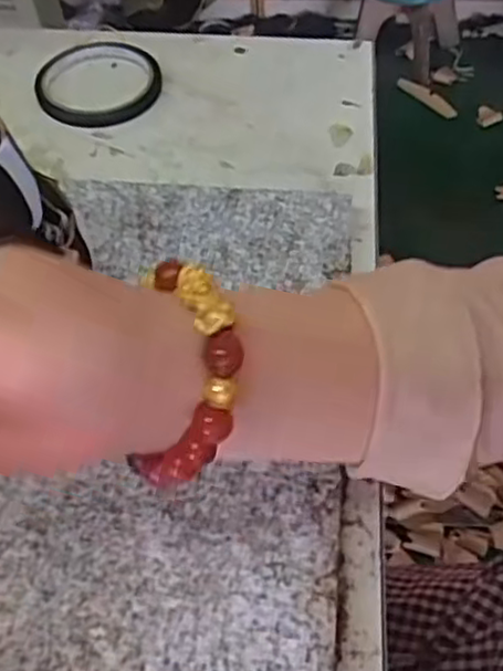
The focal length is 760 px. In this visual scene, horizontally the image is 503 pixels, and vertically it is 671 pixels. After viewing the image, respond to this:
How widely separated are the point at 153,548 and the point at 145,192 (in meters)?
0.226

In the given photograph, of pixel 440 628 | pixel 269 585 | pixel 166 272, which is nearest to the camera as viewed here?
pixel 166 272

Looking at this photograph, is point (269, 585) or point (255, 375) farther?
point (269, 585)

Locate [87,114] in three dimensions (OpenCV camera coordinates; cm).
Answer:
(-11.6, -15.8, 54.4)

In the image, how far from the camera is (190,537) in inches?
13.65

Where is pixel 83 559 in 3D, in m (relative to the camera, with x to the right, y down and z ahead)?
(-0.074, 0.099, 0.344)

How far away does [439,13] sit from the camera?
68.42 inches

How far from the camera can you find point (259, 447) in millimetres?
264

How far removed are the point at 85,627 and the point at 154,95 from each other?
0.377 meters

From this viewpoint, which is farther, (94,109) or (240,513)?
(94,109)

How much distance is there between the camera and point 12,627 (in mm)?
328

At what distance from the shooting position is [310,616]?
324 mm

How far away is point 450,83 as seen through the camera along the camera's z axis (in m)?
1.745

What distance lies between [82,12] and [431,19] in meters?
0.828

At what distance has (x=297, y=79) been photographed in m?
0.573

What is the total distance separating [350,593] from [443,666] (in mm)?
163

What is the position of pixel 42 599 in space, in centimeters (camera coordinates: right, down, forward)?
(-8.9, 11.3, 33.5)

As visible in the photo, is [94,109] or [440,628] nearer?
[440,628]

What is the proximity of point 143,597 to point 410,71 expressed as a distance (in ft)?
5.428

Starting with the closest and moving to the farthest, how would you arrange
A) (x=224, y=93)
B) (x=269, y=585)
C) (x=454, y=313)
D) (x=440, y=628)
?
(x=454, y=313)
(x=269, y=585)
(x=440, y=628)
(x=224, y=93)

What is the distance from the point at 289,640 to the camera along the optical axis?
319 millimetres

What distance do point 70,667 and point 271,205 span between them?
10.83 inches

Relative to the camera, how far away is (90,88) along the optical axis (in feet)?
1.855
